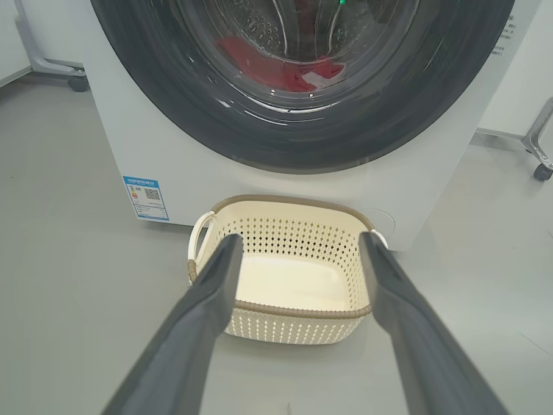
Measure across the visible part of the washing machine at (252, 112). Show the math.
Actual size: about 56.5 cm
Opposite edges: (99, 112), (482, 112)
Apparent size = 482 - 99 = 383 px
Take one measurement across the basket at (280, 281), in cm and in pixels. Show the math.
Actual size: about 23.7 cm
Opposite edges: (272, 342), (293, 197)
Apparent size = sqrt((293 - 272)^2 + (342 - 197)^2) = 147 px
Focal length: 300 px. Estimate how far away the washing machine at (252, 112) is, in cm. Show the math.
Distance from the camera = focal length * actual size / apparent size = 300 * 56.5 / 383 = 44.3 cm
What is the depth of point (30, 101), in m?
0.933
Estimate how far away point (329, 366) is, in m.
0.467
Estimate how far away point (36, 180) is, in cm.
68.2
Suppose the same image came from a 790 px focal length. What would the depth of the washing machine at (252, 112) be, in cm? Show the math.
Distance from the camera = focal length * actual size / apparent size = 790 * 56.5 / 383 = 116.5 cm
